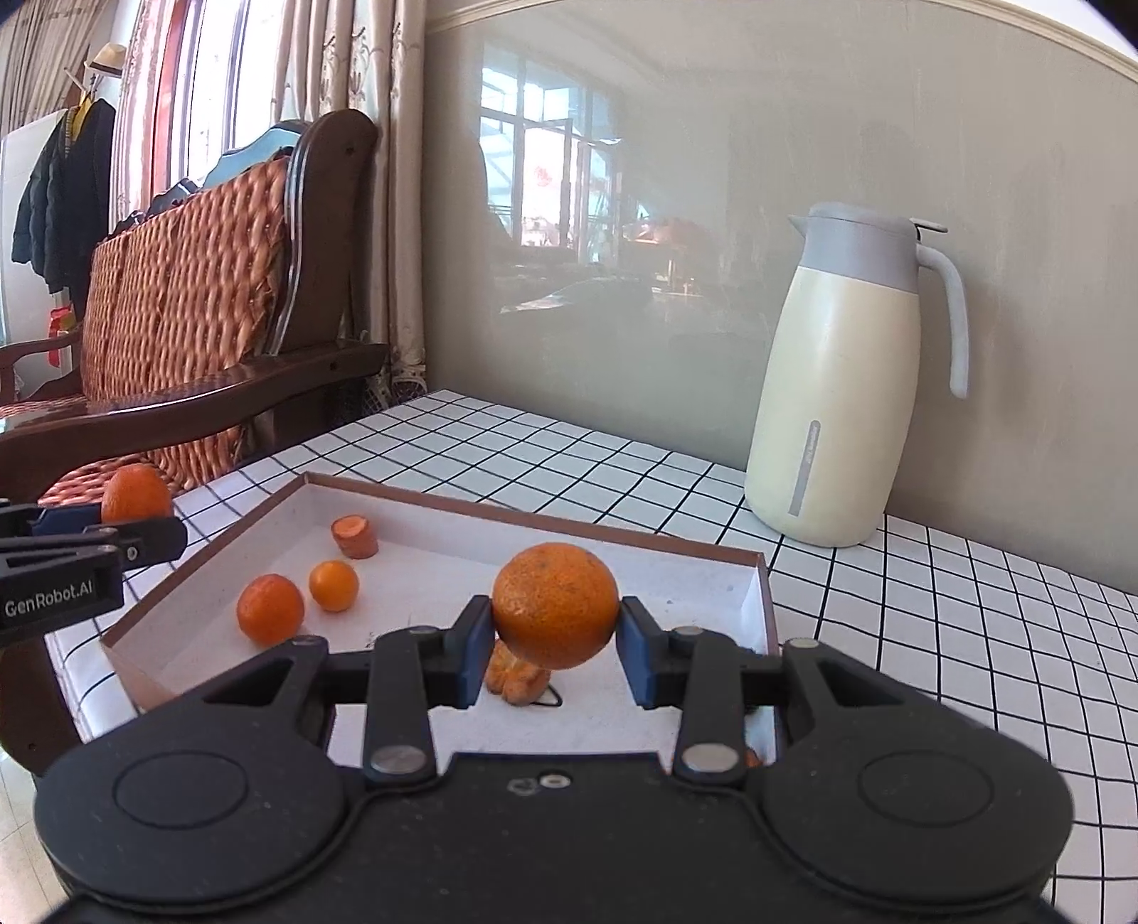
1. Please report the distance between the lens and the cream thermos jug. Answer in centimeters. No need to be exact.
about 35 centimetres
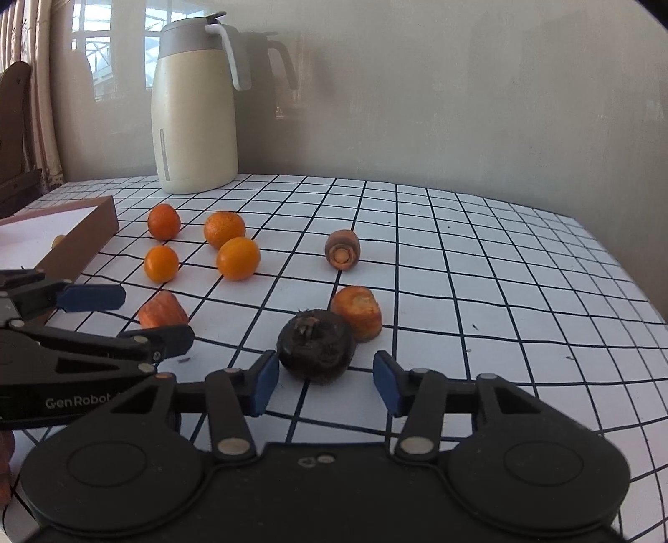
2. Please report the distance between the lens and the small orange fruit @ (x=237, y=261). Answer in centimeters. No need to be exact.
about 23 centimetres
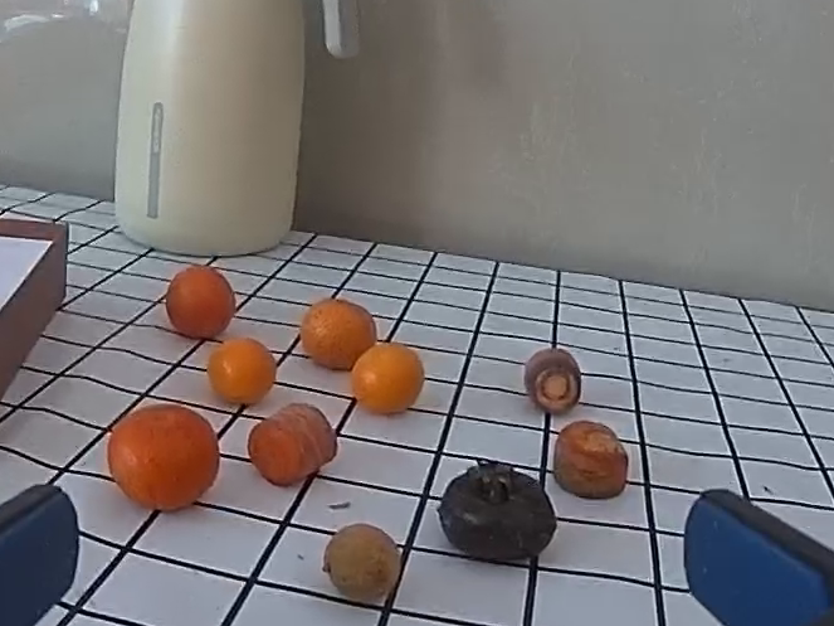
3. Please report the distance between the lens and the large orange @ (x=159, y=450). Answer in centimeters. No need to be exact.
about 34 centimetres
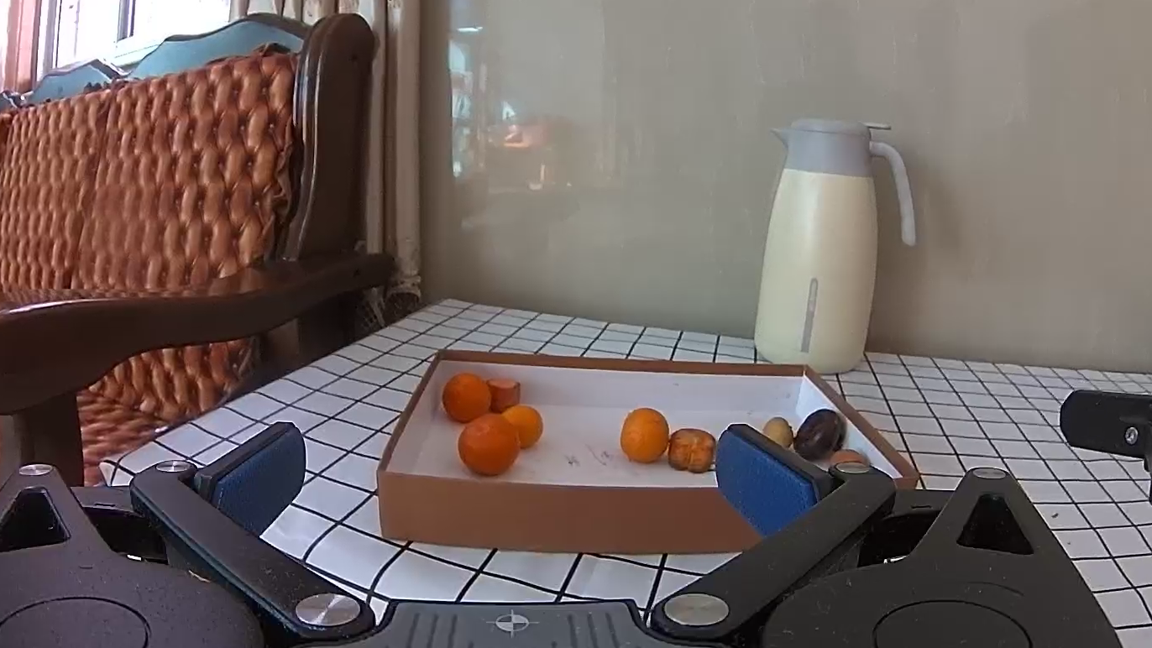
4. Please report the distance between the lens and the large orange @ (x=487, y=446). Answer in centimeters. No need to be exact.
about 42 centimetres
